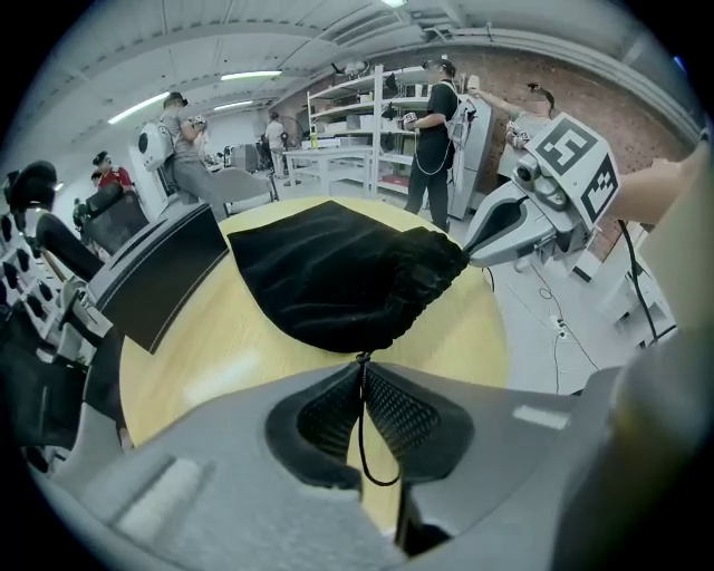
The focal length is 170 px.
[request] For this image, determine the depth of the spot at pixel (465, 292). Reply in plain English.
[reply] Relative to the camera, the spot at pixel (465, 292) sits at a depth of 19.6 cm.
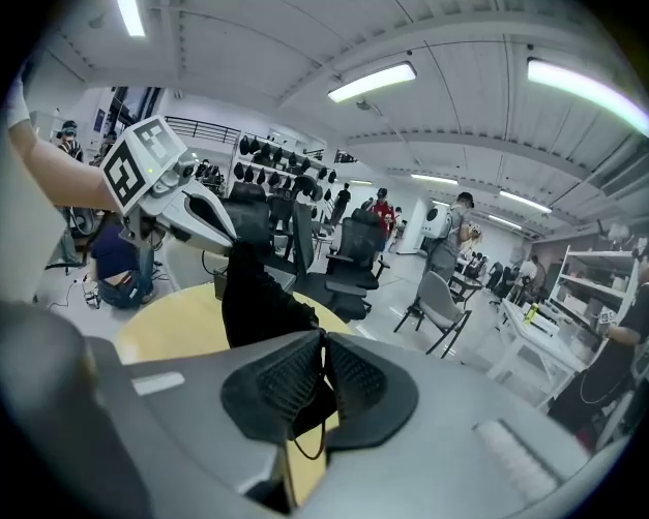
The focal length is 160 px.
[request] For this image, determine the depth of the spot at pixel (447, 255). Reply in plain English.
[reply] Relative to the camera, the spot at pixel (447, 255) sits at a depth of 148.4 cm.
